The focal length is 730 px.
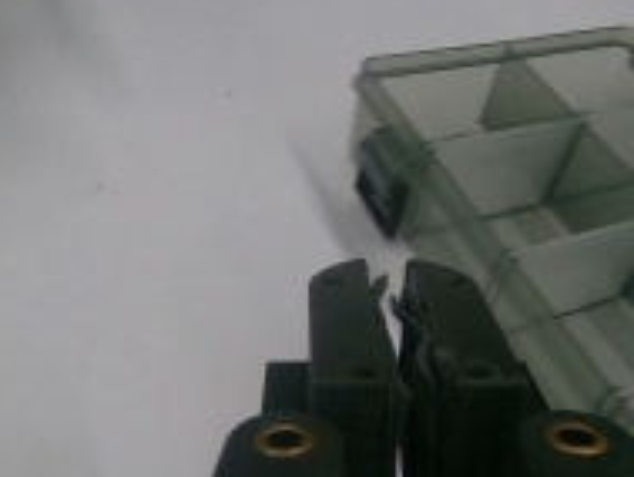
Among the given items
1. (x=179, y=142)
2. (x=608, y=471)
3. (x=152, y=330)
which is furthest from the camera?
(x=179, y=142)

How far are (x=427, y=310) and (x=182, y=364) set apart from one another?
5.48 inches

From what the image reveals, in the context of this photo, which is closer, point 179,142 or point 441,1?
point 179,142

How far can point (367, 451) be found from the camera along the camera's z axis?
7.4 cm

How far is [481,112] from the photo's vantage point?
0.30 metres

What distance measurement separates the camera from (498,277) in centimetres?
20.6

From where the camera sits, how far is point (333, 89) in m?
0.32

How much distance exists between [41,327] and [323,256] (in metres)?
0.09

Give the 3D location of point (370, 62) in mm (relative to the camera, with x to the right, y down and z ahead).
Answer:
(19, -62, 260)

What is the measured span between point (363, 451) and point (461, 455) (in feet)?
0.03

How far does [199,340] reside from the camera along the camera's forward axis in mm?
223

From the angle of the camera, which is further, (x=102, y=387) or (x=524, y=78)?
(x=524, y=78)

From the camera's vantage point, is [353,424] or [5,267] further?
[5,267]

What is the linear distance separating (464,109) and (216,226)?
0.373 ft

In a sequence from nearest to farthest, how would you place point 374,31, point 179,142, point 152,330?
point 152,330
point 179,142
point 374,31

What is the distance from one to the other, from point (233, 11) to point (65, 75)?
0.09 metres

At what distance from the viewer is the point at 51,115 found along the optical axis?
11.30 inches

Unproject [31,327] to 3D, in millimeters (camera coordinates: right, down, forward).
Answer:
(-86, 27, 219)

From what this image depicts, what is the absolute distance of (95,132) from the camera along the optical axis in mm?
284

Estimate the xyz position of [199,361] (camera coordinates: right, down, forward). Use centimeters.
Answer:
(-3.5, 3.7, 21.8)

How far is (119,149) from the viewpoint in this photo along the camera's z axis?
27.9cm

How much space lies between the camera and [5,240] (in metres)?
0.24

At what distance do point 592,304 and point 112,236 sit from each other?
0.17 meters
